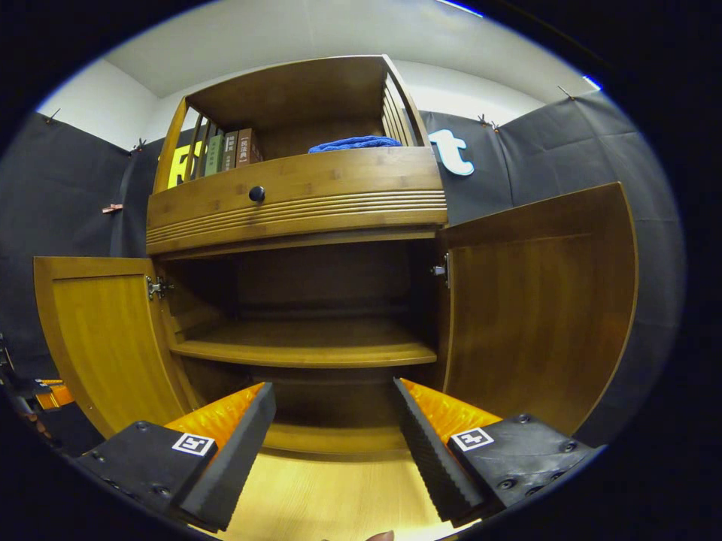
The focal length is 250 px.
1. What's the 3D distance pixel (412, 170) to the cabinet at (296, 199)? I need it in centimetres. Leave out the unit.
18.4
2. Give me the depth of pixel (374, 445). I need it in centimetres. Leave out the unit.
43.6
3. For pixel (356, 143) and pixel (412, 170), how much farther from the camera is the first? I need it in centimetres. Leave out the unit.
8.0
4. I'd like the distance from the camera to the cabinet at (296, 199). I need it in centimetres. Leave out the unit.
33.2
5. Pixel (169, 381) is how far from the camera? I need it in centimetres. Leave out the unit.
32.1
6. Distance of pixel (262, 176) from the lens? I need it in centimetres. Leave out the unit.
32.8
